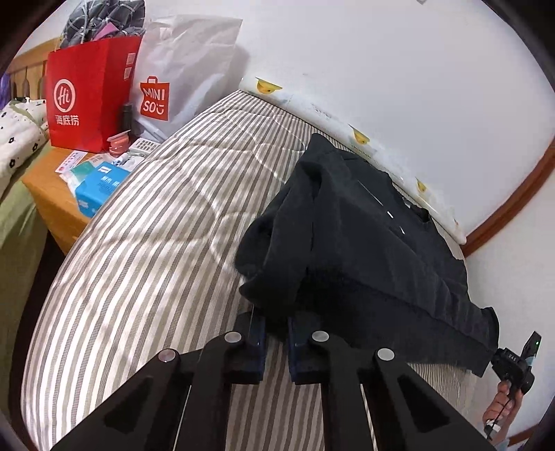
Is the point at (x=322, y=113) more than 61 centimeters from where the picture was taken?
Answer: No
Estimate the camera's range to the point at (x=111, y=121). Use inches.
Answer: 12.2 inches
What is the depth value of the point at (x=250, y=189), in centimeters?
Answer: 22.1 centimeters
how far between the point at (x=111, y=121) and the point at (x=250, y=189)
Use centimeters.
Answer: 40.0 centimeters
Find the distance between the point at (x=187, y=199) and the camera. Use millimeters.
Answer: 177 millimeters
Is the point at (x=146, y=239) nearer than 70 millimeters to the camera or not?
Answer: No
